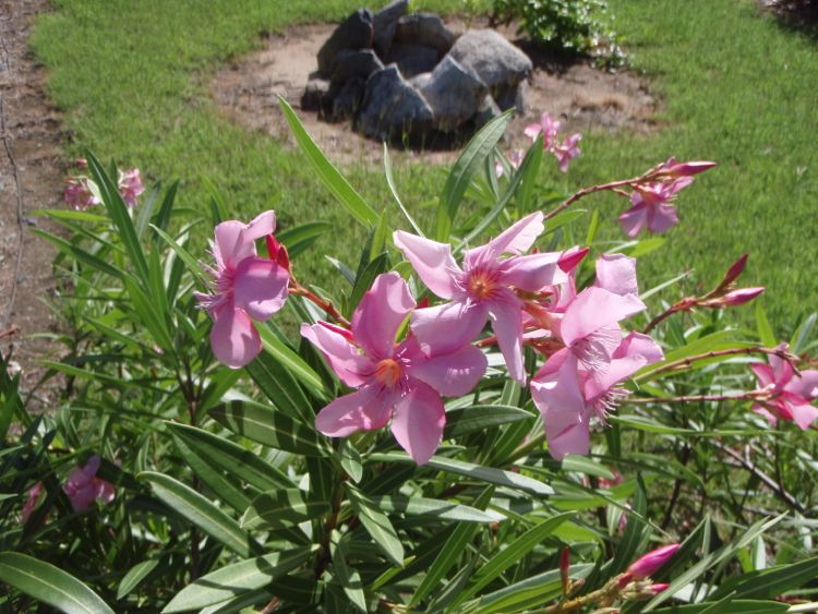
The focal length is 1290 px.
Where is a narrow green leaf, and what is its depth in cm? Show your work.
Pixel: (471, 471)
Edge pixels: (371, 454), (552, 489)
Size in the image = √((552 − 371)² + (489 − 454)²) = 184 px
Real size ≈ 6.4 cm
Depth = focal length × real size / size in the image = 1290 × 6.4 / 184 = 44.9 cm
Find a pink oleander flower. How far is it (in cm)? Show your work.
Pixel: (393, 371)
Edge pixels: (353, 314), (441, 438)
Size in the image = √((441 − 353)² + (438 − 314)²) = 152 px
Real size ≈ 4.6 cm
Depth = focal length × real size / size in the image = 1290 × 4.6 / 152 = 39.0 cm
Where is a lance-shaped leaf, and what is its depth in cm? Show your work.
Pixel: (201, 513)
Edge pixels: (143, 472), (259, 551)
Size in the image = √((259 − 143)² + (551 − 472)²) = 140 px
Real size ≈ 4.8 cm
Depth = focal length × real size / size in the image = 1290 × 4.8 / 140 = 44.2 cm
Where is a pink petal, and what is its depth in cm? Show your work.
Pixel: (562, 406)
Edge pixels: (553, 354), (570, 453)
Size in the image = √((570 − 553)² + (453 − 354)²) = 100 px
Real size ≈ 3.0 cm
Depth = focal length × real size / size in the image = 1290 × 3.0 / 100 = 38.7 cm
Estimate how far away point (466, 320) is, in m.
0.386
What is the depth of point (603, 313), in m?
0.388
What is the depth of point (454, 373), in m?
0.381
